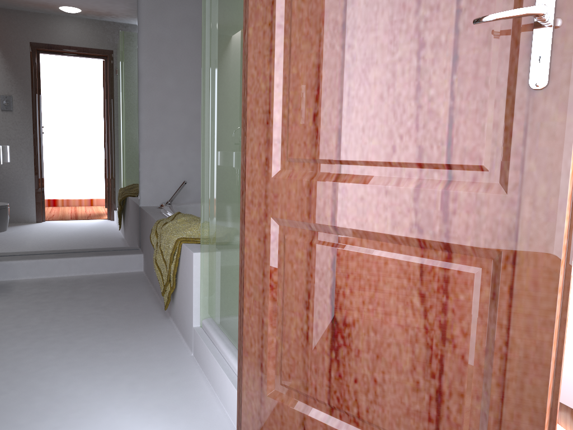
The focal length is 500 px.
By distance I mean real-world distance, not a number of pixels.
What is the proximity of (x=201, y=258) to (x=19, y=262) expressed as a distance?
1834 millimetres

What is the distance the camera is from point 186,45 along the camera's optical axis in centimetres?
369

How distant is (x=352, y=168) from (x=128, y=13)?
3096 mm

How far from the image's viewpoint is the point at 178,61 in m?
3.68

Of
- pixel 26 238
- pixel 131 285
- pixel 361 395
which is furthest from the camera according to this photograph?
pixel 26 238

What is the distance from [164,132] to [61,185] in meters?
0.81

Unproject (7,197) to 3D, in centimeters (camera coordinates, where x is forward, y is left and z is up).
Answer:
(333, 187, 11)

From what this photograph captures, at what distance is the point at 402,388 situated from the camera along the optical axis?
934 mm

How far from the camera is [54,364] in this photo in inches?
79.7

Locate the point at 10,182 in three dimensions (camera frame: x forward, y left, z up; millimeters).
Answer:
(3331, 1850, 220)

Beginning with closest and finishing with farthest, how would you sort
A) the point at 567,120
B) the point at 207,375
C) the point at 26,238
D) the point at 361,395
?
the point at 567,120, the point at 361,395, the point at 207,375, the point at 26,238

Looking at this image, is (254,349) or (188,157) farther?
(188,157)

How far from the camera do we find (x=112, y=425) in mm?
1592

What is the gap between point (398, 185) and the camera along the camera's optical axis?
903mm

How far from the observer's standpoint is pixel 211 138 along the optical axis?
2015 mm

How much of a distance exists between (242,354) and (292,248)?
37 centimetres

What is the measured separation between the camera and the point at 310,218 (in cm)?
104

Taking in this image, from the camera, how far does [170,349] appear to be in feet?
7.25

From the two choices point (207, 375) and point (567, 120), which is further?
point (207, 375)

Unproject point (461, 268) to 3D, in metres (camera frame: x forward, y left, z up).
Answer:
(0.84, -0.30, -0.09)

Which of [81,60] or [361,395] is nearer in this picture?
[361,395]

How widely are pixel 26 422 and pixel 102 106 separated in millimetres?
2425

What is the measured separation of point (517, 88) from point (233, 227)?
1.18 metres
